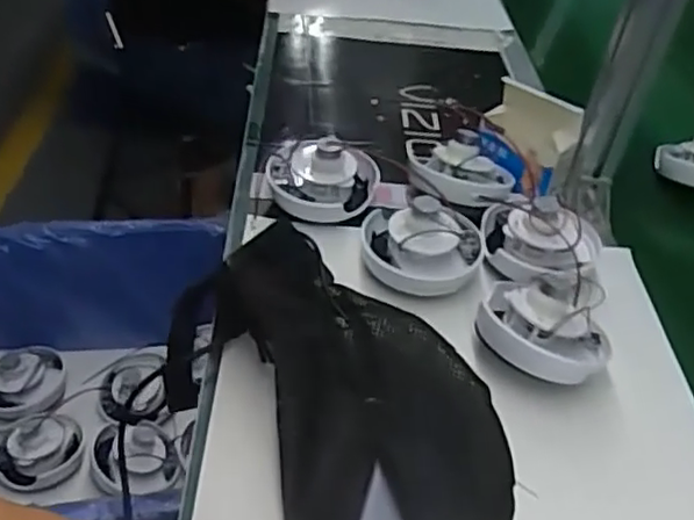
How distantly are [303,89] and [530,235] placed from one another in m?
0.374

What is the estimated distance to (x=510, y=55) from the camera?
1.064 metres

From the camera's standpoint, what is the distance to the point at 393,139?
86.9 centimetres

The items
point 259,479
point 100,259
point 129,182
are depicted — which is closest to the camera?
point 259,479

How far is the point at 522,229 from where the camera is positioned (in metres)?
0.640

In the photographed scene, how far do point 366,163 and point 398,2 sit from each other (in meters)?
0.637

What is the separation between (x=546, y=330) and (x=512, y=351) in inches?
1.19

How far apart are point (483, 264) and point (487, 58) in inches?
19.39

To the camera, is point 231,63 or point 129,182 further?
point 129,182

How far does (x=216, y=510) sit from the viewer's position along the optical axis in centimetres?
49.1

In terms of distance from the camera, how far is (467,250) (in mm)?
639

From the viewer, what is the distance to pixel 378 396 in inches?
19.04

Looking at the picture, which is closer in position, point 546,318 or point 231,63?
point 546,318

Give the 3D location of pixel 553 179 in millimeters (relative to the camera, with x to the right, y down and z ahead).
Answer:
(210, -82, 744)

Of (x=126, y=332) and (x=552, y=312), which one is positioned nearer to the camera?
(x=552, y=312)

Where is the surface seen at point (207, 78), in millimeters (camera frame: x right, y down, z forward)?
(-262, -343, 1380)

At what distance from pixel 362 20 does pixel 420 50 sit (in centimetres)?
9.6

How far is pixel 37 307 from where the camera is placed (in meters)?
0.904

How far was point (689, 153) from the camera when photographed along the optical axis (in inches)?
30.78

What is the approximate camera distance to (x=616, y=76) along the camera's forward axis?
0.665 meters

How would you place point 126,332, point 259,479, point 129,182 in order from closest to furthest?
point 259,479 < point 126,332 < point 129,182

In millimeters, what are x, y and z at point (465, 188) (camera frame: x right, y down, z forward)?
(110, -66, 679)

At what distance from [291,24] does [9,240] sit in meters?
0.462
